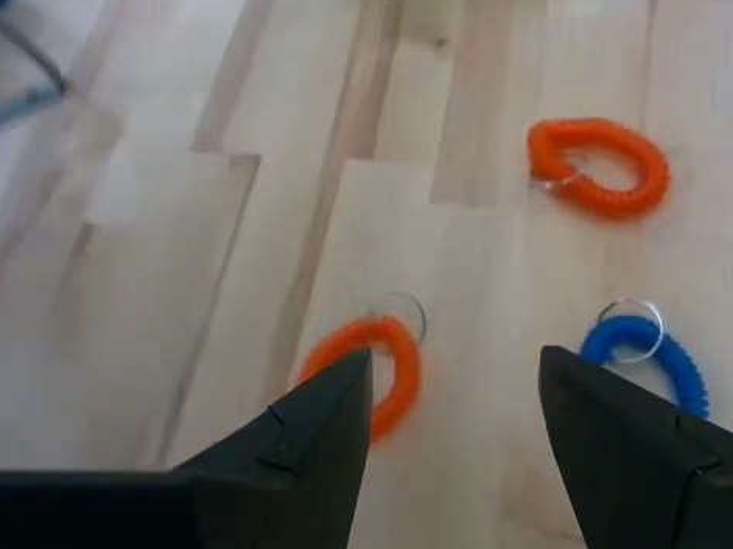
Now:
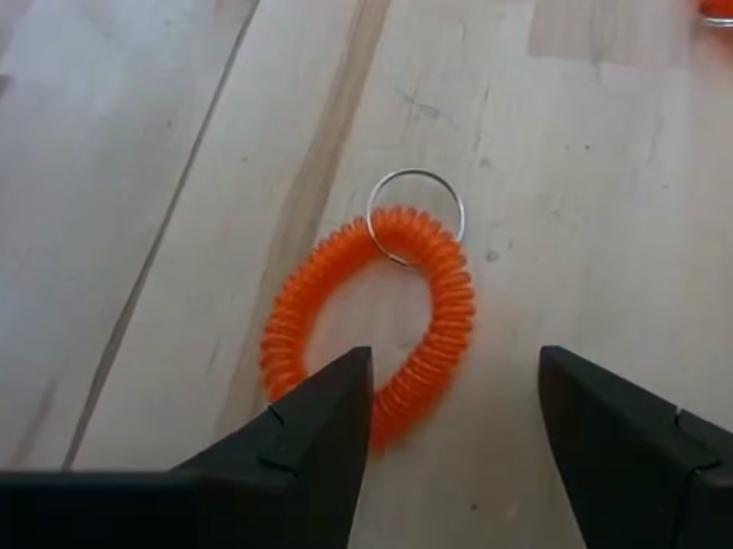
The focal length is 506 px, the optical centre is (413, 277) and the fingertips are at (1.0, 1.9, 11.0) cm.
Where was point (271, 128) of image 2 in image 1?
[272, 253]
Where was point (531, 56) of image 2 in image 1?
[432, 203]
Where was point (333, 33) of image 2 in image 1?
[309, 186]
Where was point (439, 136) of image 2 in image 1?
[376, 256]
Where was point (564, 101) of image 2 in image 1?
[452, 233]
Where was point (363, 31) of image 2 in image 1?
[328, 185]
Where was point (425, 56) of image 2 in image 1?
[367, 202]
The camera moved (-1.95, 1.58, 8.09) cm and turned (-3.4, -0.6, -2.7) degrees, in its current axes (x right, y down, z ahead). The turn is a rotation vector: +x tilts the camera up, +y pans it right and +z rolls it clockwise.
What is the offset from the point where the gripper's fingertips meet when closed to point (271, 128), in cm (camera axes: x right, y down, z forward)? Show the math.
Match in image 1: (272, 253)
Lens distortion: small
With the camera's turn undone = (272, 253) rotated by (3.4, 0.6, 2.7) degrees = (279, 216)
Parallax in y = 216 − 128 = 88 px
Pixels from centre = 216 − 277 = -61 px
Depth = (focal length × move down − pixels from centre × move ahead) / parallax = (506 × 1.58 − (-61) × 8.09) / 88 = (799.48 − (-493.49)) / 88 = 1292.97 / 88 = 14.7 cm
Right of the camera = (x − centre x) × depth / focal length = (271 − 413) × 14.7 / 506 = -4.1 cm
Down from the camera = (y − centre y) × depth / focal length = (128 − 277) × 14.7 / 506 = -4.3 cm
Offset = (right, down, depth) − fingertips = (-4.1, -4.3, 14.7) − (1.0, 1.9, 11.0) = (-5.1, -6.2, 3.7) cm
If I closed now, would that point be between the fingertips? no
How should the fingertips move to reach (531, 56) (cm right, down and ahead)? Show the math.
Match in image 1: (432, 203)
Lens distortion: small
With the camera's turn undone = (432, 203) rotated by (3.4, 0.6, 2.7) degrees = (442, 173)
Parallax in y = 173 − 56 = 117 px
Pixels from centre = 173 − 277 = -104 px
Depth = (focal length × move down − pixels from centre × move ahead) / parallax = (506 × 1.58 − (-104) × 8.09) / 117 = (799.48 − (-841.36)) / 117 = 1640.84 / 117 = 14.0 cm
Right of the camera = (x − centre x) × depth / focal length = (531 − 413) × 14.0 / 506 = 3.3 cm
Down from the camera = (y − centre y) × depth / focal length = (56 − 277) × 14.0 / 506 = -6.1 cm
Offset = (right, down, depth) − fingertips = (3.3, -6.1, 14.0) − (1.0, 1.9, 11.0) = (2.3, -8.0, 3.0) cm
If I closed now, would that point be between the fingertips? no
